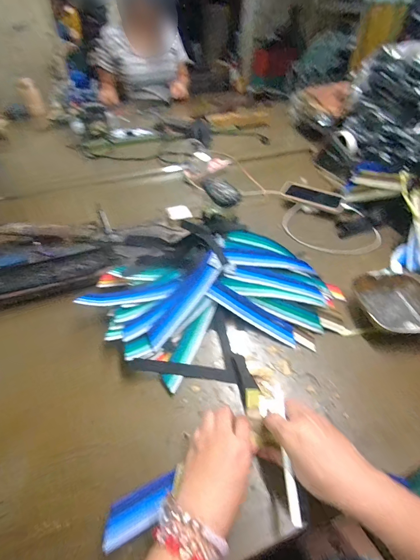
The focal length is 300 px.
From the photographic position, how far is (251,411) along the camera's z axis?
0.397 metres

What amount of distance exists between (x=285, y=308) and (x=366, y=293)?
0.158 m

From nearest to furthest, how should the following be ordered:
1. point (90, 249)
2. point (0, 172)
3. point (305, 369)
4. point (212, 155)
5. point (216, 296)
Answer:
point (305, 369) < point (216, 296) < point (90, 249) < point (212, 155) < point (0, 172)

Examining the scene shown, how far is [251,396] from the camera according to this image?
0.405m

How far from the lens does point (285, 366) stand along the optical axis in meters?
0.457

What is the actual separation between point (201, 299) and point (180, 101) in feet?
4.712

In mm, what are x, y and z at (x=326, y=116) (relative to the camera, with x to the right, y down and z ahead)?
(390, -545, 987)

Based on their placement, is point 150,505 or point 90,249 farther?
point 90,249

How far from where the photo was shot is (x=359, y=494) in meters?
0.275

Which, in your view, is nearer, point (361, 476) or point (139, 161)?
point (361, 476)

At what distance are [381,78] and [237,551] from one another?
1.062m

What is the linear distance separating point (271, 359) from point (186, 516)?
24.8 cm

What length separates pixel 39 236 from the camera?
57.4 centimetres

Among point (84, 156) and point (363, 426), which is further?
point (84, 156)

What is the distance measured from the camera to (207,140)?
3.632 ft

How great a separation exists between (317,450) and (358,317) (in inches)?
11.91

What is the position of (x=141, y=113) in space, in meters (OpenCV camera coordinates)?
(-0.344, -0.833, 1.480)

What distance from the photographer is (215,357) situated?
46.9 centimetres

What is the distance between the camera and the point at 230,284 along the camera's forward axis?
0.516 meters

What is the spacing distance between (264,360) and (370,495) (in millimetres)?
213

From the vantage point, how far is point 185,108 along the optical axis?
156.4cm

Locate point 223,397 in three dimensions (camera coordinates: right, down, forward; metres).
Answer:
(0.019, 0.167, 0.419)

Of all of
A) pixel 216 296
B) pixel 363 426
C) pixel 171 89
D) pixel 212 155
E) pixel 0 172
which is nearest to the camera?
pixel 363 426
